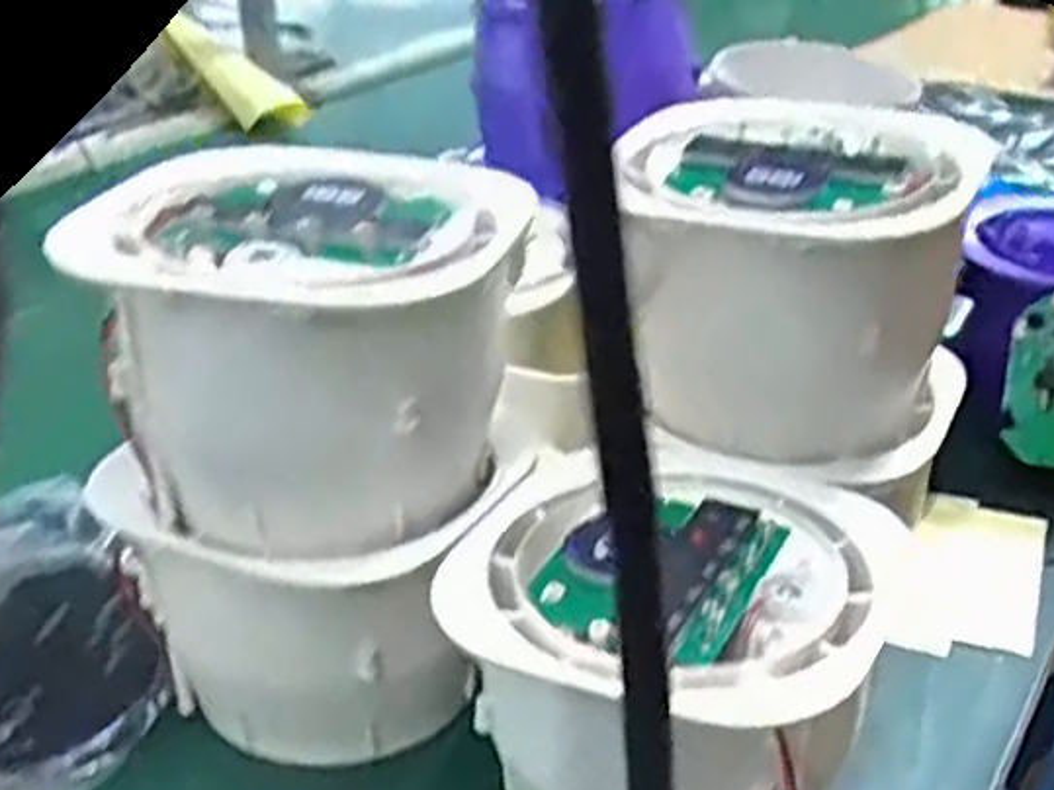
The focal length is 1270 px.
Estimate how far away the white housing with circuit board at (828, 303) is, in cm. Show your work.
Edge pixels: (614, 153), (996, 153)
Real size: about 14.2 cm
Apparent size = 996 - 614 = 382 px
Depth = focal length * real size / apparent size = 1270 * 14.2 / 382 = 47.2 cm
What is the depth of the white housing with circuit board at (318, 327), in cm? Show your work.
Edge pixels: (41, 247), (522, 247)
Real size: about 15.9 cm
Apparent size = 522 - 41 = 481 px
Depth = focal length * real size / apparent size = 1270 * 15.9 / 481 = 42.0 cm
